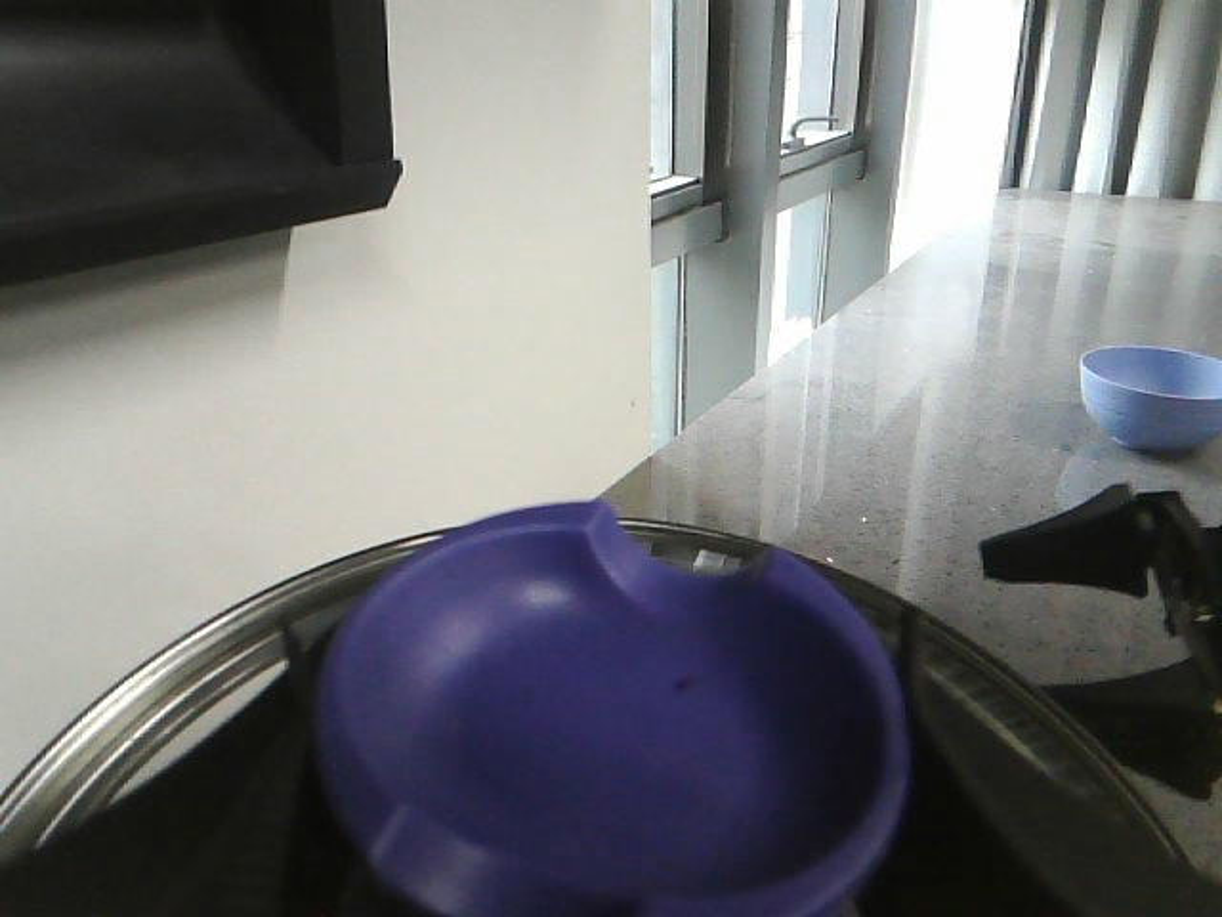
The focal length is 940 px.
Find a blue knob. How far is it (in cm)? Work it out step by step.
Location: (611, 717)
Edges: (316, 708), (904, 708)
Size in the image = 904 − 316 = 588 px
Physical size ≈ 5.1 cm
Distance from the camera = focal length × physical size ÷ size in the image = 940 × 5.1 ÷ 588 = 8.2 cm
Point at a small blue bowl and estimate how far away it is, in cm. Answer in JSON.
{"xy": [1152, 396], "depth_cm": 83.7}
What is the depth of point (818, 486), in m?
0.832
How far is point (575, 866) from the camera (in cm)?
7.7
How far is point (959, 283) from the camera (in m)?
1.484
